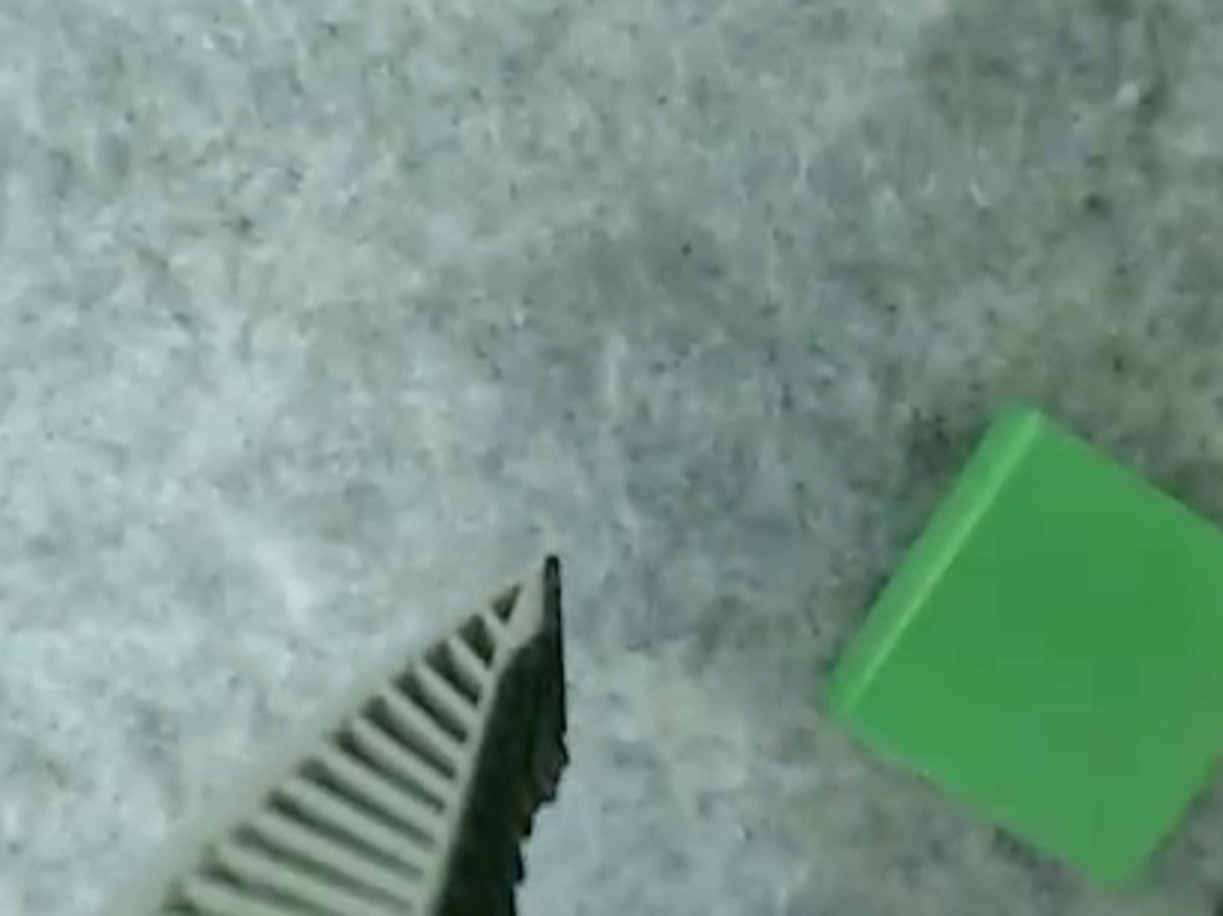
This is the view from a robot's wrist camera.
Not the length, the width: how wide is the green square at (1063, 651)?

33mm

